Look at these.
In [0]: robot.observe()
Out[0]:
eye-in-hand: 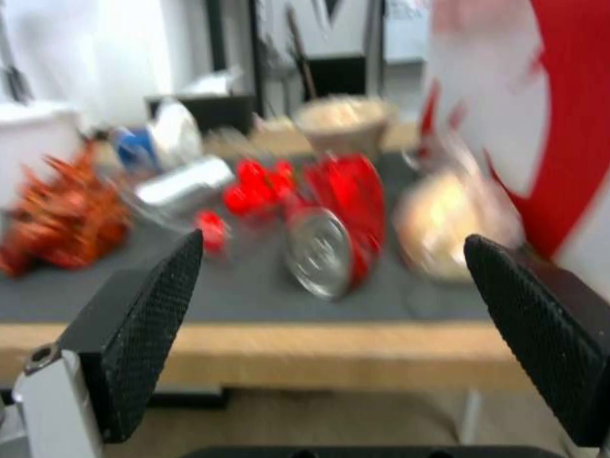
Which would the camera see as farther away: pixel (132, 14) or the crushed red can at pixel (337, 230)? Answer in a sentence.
The more distant is pixel (132, 14).
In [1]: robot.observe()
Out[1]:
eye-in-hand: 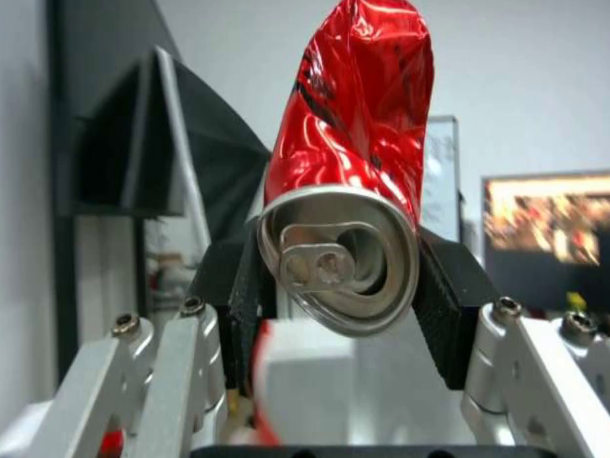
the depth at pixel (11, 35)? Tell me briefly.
Close to 70.2 centimetres.
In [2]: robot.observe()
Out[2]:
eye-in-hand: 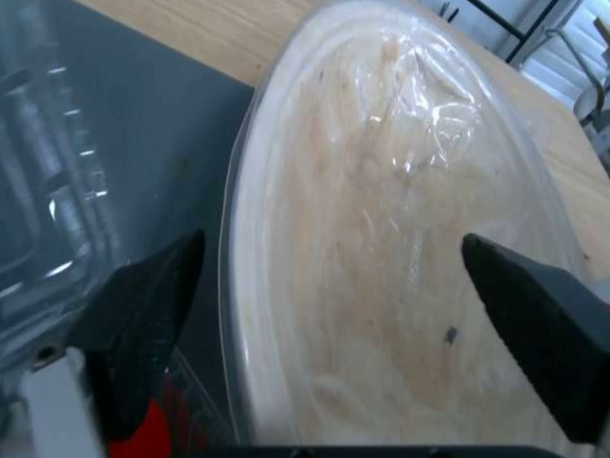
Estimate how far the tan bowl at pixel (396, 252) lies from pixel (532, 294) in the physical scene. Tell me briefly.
~7.5 centimetres
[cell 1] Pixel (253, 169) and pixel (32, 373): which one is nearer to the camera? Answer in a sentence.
That's pixel (32, 373).
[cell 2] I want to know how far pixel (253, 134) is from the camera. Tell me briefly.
Close to 9.5 centimetres.
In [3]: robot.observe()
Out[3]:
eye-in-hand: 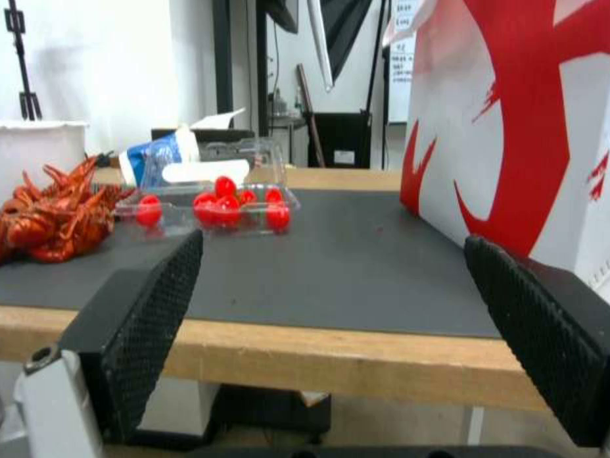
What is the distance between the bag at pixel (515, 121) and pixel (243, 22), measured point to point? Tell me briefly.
Somewhere around 110.1 centimetres.
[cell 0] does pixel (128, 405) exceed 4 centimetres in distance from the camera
Yes
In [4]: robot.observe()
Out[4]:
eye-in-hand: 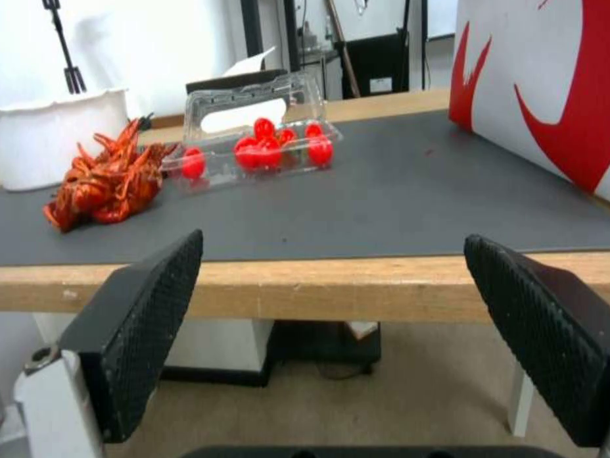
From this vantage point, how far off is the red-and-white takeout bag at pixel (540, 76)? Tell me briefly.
About 25.5 centimetres from the camera.
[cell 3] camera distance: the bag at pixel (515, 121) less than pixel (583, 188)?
No
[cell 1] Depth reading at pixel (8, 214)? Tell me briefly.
Estimated at 67.0 centimetres.
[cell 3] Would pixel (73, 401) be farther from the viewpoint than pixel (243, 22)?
No
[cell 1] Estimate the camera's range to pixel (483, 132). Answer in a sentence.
It's about 270.6 centimetres away.
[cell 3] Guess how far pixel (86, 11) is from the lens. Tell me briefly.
Around 80.2 centimetres.
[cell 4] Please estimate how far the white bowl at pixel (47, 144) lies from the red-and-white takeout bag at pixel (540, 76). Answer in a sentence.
My estimate is 59.2 centimetres.
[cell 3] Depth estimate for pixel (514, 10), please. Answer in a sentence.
I'd estimate 23.7 centimetres.
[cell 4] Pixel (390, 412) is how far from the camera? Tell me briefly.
Around 103.8 centimetres.
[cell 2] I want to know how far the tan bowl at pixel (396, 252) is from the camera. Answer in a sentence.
Its depth is about 15.9 centimetres.
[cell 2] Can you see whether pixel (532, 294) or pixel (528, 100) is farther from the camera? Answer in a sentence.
Pixel (528, 100) is deeper.
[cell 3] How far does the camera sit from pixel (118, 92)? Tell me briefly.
Depth: 82.8 centimetres.
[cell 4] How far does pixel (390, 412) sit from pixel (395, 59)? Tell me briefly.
Roughly 209.1 centimetres in a straight line.
